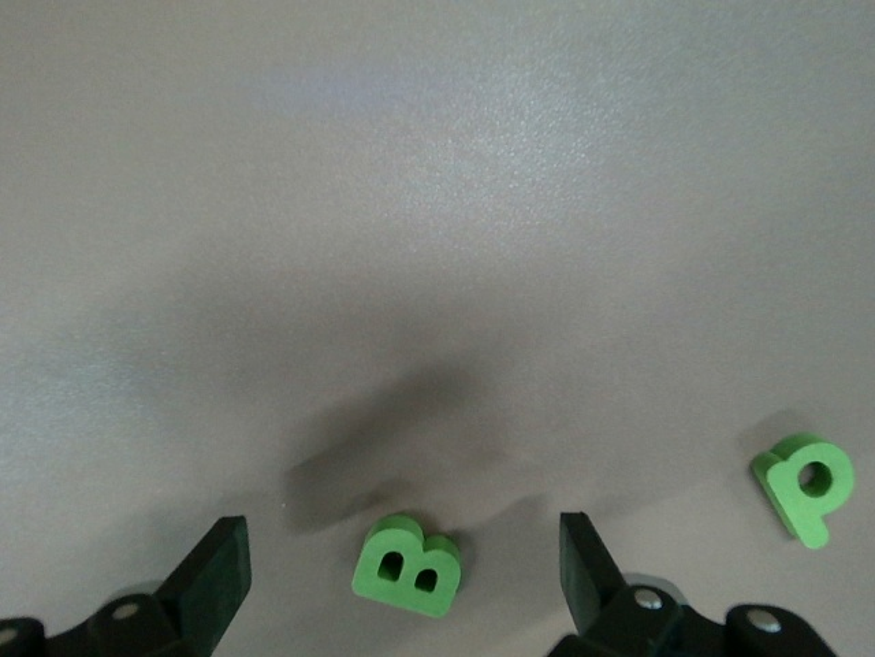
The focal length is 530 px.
1. How far from the camera would you say the green letter seen at (412, 574) is in inches? Roughly is fine.
6 inches
